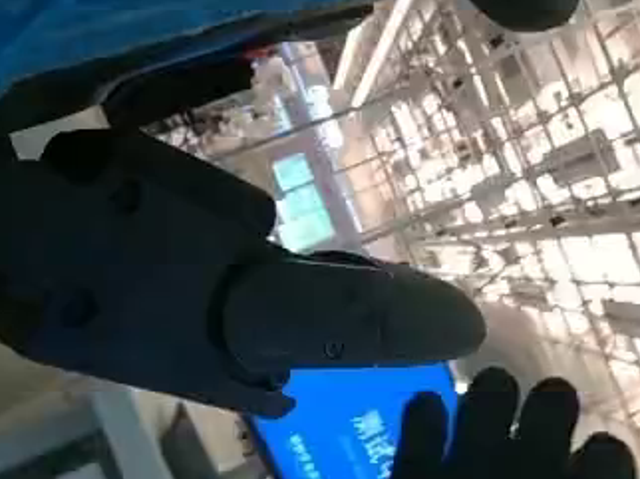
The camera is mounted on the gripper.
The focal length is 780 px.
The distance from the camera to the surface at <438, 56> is 5.88 m.
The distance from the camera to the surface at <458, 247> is 5.90 m.
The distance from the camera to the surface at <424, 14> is 5.90 m.
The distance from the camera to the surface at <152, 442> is 1.14 m.
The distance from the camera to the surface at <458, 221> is 5.87 m.
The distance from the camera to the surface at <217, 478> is 1.35 m.
